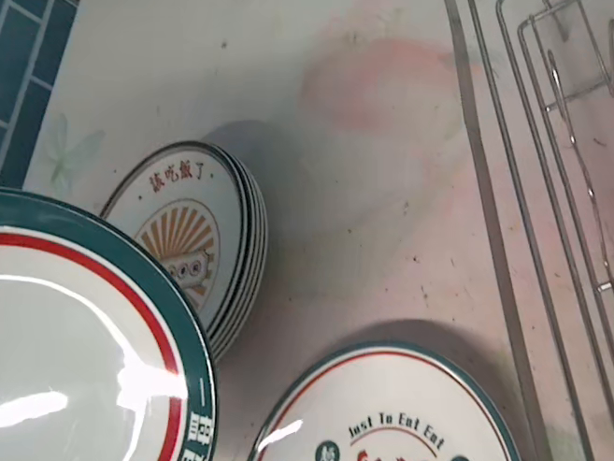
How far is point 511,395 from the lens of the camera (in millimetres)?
339

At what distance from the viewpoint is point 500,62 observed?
419 mm

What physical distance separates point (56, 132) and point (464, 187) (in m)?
0.520

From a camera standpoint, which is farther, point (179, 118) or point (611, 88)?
point (179, 118)

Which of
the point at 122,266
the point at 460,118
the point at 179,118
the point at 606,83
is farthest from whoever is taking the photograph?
the point at 179,118

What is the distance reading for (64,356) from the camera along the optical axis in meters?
0.337

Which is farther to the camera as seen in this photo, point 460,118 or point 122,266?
point 460,118

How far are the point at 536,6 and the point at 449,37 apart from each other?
6.8 centimetres

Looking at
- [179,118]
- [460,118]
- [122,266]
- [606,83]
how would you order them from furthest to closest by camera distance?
[179,118] > [460,118] > [606,83] > [122,266]

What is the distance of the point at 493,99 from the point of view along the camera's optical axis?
0.407 metres

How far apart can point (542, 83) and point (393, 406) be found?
21.5 cm

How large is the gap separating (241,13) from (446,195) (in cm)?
30.8

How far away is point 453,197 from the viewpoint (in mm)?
408

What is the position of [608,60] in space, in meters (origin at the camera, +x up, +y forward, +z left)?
(0.098, 0.360, -0.186)

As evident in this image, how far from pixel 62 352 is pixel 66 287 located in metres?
0.029

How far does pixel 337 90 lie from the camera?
1.681 feet

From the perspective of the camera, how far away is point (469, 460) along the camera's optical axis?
0.334 meters

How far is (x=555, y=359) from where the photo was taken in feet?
1.076

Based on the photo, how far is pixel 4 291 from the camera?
1.083 feet

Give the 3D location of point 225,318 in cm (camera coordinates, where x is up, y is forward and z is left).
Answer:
(-5.9, 46.3, 5.0)

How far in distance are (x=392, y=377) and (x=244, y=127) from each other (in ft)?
0.888

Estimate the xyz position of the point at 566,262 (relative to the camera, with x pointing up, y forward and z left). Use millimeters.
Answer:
(-17, 339, -150)

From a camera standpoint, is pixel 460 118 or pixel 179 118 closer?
pixel 460 118
